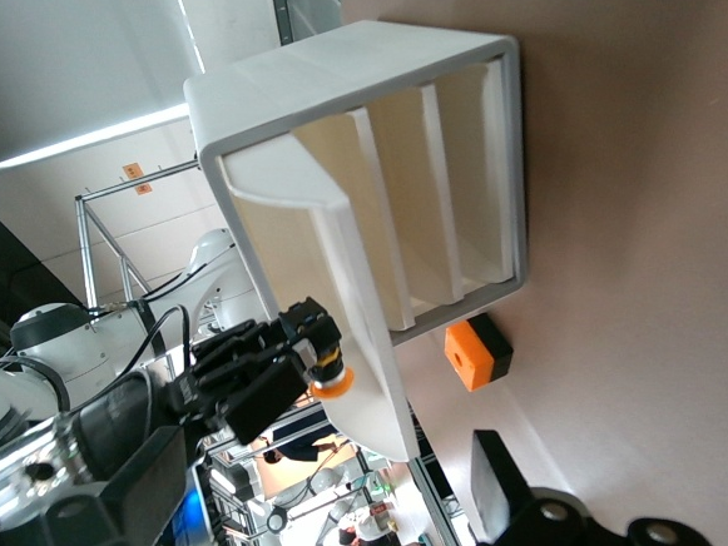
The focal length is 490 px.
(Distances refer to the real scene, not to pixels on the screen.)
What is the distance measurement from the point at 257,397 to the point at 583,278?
1.066 ft

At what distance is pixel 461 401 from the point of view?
1.00 metres

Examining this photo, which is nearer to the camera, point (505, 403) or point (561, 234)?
point (561, 234)

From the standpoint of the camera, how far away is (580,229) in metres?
0.45

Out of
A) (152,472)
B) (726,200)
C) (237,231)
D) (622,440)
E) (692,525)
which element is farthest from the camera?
(622,440)

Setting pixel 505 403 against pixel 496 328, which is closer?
pixel 496 328

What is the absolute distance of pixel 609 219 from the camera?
0.41 m

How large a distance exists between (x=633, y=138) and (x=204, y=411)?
375 millimetres

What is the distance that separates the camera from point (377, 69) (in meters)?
0.43

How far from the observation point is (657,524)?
9.8cm

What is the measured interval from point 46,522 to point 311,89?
1.276ft

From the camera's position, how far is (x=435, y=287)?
0.56 metres

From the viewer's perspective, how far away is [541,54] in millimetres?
411

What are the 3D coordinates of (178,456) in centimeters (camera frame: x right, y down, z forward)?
(-5.6, 5.6, 14.6)

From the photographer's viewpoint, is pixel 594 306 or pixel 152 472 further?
pixel 594 306

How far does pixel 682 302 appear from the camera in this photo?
1.202 ft

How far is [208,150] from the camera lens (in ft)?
1.22

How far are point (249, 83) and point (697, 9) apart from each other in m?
0.40

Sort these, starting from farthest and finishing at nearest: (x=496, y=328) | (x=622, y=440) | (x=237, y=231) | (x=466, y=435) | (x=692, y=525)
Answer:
(x=466, y=435), (x=496, y=328), (x=622, y=440), (x=692, y=525), (x=237, y=231)

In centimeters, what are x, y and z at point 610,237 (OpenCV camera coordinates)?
(21.0, -3.0, 41.3)

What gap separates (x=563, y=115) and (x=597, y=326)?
20.6 centimetres

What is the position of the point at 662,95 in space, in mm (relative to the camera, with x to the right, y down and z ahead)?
(196, -117, 319)

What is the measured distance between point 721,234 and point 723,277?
3.1cm
